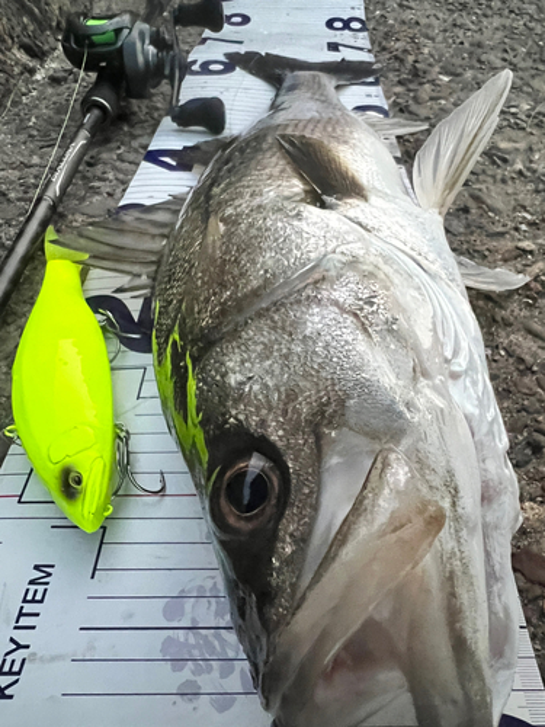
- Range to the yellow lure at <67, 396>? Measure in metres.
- About 0.259 metres from the camera.
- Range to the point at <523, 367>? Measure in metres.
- About 0.294 metres from the camera.
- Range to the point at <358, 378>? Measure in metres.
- About 0.193 metres from the camera.
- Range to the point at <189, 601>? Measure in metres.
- About 0.248 metres from the camera.
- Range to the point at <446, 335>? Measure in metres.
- About 0.211 metres from the camera.
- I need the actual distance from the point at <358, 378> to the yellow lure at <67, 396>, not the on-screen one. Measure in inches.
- Close to 4.5 inches.
